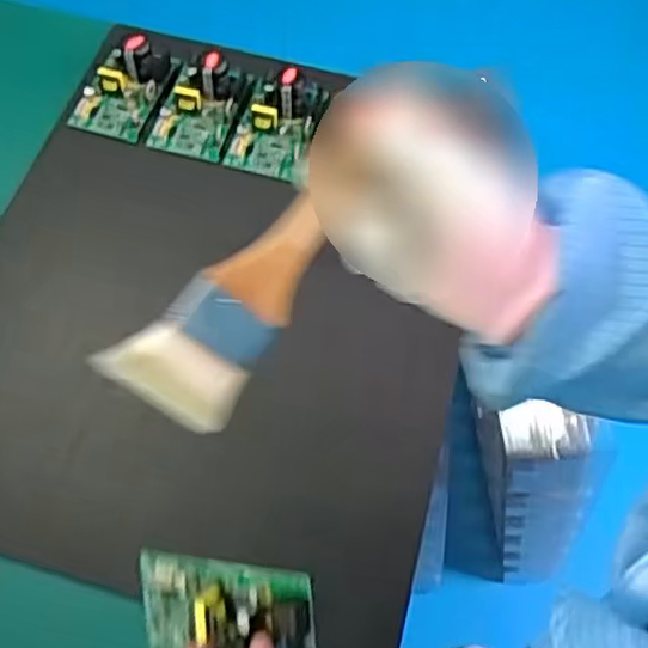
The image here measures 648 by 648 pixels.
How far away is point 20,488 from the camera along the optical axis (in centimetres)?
60.9

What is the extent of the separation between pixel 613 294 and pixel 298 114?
45.6 cm

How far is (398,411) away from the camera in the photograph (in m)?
0.62

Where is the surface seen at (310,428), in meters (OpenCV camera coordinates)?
(-0.011, 0.079, 0.629)

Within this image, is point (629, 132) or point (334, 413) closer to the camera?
point (334, 413)

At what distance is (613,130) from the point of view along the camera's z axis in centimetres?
210.7

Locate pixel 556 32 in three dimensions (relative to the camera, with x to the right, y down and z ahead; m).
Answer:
(0.567, -0.711, 1.986)

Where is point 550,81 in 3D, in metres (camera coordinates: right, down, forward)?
(0.577, -0.617, 2.079)

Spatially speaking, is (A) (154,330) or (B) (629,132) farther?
(B) (629,132)

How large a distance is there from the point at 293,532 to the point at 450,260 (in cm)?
33.4

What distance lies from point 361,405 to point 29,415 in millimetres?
251

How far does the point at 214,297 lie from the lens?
0.36 m

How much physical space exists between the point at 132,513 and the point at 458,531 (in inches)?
29.84

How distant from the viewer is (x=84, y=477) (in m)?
0.62

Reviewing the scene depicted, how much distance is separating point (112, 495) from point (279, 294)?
0.32m

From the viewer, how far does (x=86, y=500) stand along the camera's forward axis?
61.6 cm

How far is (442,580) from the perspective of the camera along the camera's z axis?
1.25 metres

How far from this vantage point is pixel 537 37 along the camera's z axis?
2027mm

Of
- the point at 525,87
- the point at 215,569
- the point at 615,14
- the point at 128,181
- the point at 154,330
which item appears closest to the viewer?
the point at 154,330

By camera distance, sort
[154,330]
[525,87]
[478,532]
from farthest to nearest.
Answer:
[525,87] → [478,532] → [154,330]

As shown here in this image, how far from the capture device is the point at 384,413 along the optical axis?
62.4 cm

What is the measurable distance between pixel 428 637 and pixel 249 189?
771mm

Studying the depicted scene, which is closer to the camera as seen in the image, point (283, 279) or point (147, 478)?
point (283, 279)
